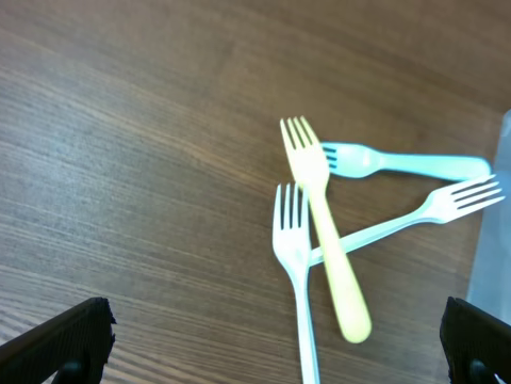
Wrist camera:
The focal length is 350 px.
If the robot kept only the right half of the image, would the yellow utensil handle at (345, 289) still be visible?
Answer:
Yes.
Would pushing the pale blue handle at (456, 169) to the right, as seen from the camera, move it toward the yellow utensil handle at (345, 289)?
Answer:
No.
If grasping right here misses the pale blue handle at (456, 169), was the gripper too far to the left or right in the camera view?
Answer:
Left.
